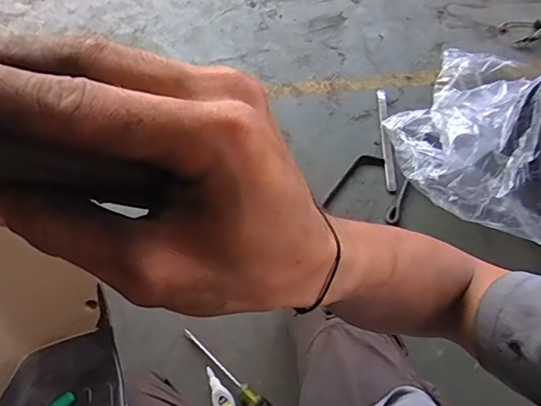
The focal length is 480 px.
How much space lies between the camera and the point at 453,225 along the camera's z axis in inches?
40.30

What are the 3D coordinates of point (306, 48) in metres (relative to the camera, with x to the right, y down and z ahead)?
(0.098, -0.418, 1.297)

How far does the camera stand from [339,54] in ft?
4.221

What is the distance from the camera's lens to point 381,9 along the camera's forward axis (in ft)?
4.540

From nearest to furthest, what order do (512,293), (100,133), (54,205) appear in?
(100,133)
(54,205)
(512,293)

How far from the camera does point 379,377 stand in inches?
25.12

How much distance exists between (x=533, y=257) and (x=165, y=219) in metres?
1.031

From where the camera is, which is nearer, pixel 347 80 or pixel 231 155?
pixel 231 155

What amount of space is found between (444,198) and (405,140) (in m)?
0.173

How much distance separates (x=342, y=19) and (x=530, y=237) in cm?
78.0

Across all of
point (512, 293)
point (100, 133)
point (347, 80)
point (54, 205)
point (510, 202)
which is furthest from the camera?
point (347, 80)

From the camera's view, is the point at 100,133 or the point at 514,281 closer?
the point at 100,133

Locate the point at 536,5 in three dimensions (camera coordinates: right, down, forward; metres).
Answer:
(0.772, -0.573, 1.393)

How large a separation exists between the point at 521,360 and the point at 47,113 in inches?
12.51

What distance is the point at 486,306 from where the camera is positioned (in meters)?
0.340

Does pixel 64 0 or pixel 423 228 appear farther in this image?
pixel 64 0

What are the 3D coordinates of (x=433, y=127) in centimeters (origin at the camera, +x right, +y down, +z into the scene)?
(37.3, -17.3, 109.6)

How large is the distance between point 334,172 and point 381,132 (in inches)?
6.18

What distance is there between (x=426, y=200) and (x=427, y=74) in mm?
391

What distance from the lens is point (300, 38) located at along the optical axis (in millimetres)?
1313

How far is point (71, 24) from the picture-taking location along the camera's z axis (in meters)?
1.307

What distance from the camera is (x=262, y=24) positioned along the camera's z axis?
52.37 inches

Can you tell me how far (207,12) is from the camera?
1347mm
